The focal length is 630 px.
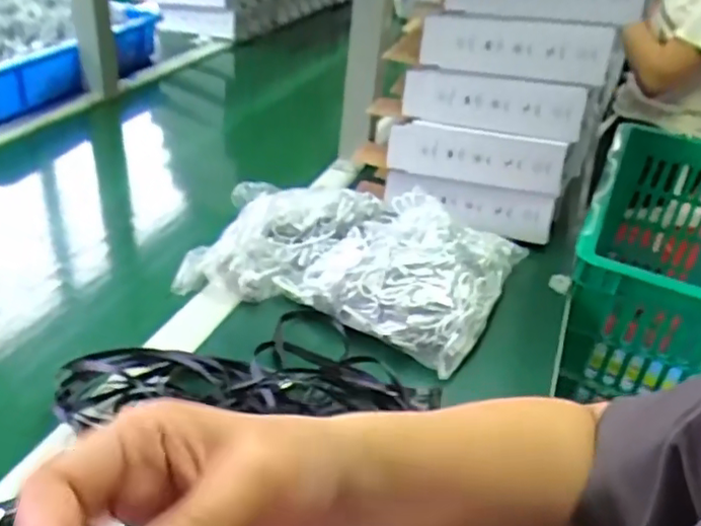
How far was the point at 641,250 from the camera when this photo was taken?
106.8 centimetres

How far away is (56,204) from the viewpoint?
43.62 inches

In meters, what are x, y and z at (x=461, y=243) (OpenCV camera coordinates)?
(0.106, -0.018, 0.606)

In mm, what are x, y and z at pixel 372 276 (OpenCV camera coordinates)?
(20, 12, 574)

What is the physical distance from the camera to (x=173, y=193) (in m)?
1.571

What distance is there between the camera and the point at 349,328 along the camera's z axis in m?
0.582

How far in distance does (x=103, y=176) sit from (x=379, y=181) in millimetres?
540

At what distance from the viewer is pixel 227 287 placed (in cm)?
60.3

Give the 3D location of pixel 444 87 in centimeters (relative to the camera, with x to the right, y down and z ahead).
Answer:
(10.7, -20.0, 72.4)

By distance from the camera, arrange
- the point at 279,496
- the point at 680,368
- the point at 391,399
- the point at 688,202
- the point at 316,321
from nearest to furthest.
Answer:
1. the point at 279,496
2. the point at 391,399
3. the point at 316,321
4. the point at 680,368
5. the point at 688,202

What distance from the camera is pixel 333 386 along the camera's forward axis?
499 mm

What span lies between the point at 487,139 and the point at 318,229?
0.218 metres

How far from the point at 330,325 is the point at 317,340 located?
0.077 feet

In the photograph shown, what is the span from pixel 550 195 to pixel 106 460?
594 millimetres

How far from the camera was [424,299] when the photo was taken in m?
0.560

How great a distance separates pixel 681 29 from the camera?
4.342 feet

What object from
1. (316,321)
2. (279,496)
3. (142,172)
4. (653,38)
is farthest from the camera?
(142,172)

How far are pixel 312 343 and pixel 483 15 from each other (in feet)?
1.242

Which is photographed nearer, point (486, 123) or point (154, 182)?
point (486, 123)

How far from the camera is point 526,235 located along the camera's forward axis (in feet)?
2.396

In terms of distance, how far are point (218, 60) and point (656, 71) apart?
918 millimetres

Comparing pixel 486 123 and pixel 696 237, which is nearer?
pixel 486 123

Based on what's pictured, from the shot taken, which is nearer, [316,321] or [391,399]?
[391,399]
